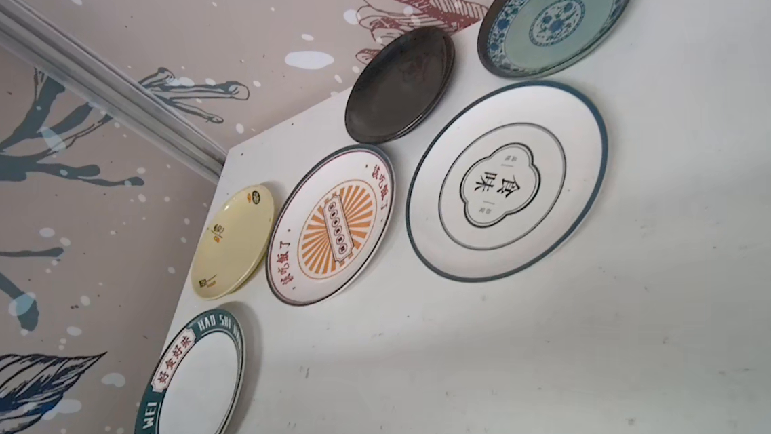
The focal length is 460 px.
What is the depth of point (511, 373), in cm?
32.2
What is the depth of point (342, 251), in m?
0.47
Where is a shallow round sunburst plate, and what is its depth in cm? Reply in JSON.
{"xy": [333, 218], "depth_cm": 49.7}
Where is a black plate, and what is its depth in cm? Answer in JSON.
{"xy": [401, 82], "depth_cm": 52.6}
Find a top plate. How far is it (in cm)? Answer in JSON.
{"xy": [555, 11], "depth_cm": 44.0}
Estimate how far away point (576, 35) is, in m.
0.41
